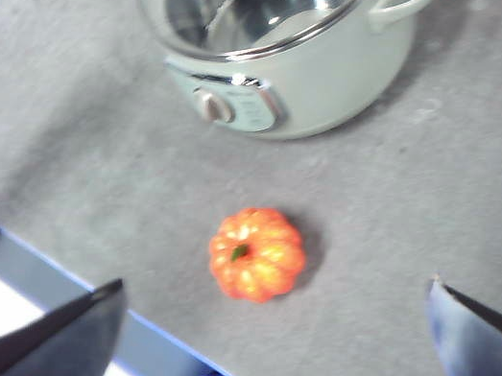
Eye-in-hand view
**Question:** Is it the orange pumpkin at <256, 250> or the lid at <207, 18> that's closer to the gripper fingers? Reply in plain English.
**Answer:** Given the orange pumpkin at <256, 250> and the lid at <207, 18>, the closer one to the gripper is the orange pumpkin.

**Question:** Next target the shiny pot bowl at <280, 58>: what gripper-frame move gets the fingertips there? Reply in plain English.
**Answer:** In the tool frame, the shiny pot bowl at <280, 58> is offset from the fingertips by 0 inches to the right, 2 inches up and 9 inches forward.

